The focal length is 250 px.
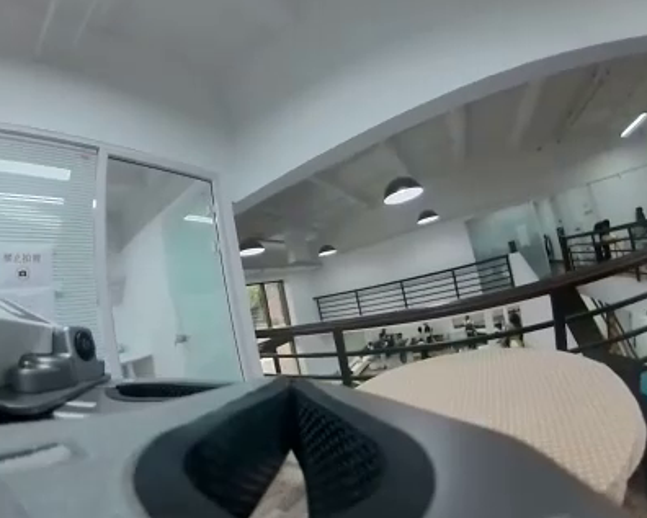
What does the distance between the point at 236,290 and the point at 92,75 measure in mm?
2308

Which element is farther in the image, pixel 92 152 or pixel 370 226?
pixel 370 226

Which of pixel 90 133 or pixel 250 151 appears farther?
pixel 250 151

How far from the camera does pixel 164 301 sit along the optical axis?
1594 millimetres

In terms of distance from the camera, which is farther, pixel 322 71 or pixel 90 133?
pixel 322 71

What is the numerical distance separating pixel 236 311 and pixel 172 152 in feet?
5.035

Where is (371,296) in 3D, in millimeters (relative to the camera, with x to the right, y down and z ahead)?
(1772, 1371, 8958)

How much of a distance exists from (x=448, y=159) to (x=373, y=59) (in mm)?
5936

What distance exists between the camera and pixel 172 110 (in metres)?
1.863

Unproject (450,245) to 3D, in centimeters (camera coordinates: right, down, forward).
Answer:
(428.6, -43.1, 798.2)

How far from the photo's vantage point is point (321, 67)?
6.353ft

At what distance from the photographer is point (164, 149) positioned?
174.1 cm

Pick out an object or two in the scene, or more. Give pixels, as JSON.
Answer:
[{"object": "table", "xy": [539, 404]}]

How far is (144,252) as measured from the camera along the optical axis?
60.11 inches

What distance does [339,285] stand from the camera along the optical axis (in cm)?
965.9

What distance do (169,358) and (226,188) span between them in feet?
5.384

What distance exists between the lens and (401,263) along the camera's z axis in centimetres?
868.2

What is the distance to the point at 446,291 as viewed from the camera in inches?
313.17
